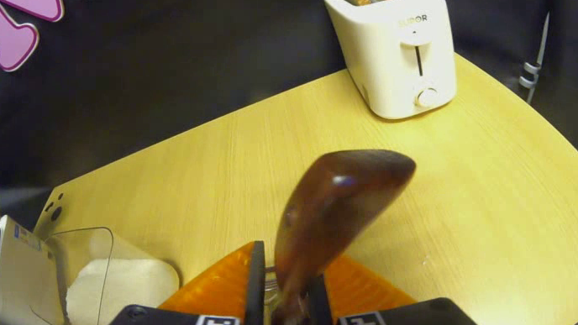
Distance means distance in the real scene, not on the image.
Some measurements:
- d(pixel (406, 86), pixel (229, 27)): 10 in.
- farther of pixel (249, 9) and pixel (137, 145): Pixel (137, 145).
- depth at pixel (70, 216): 19 in.
